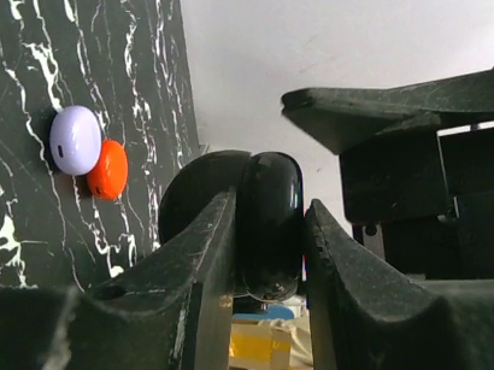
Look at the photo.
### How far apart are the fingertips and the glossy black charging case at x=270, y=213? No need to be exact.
14 millimetres

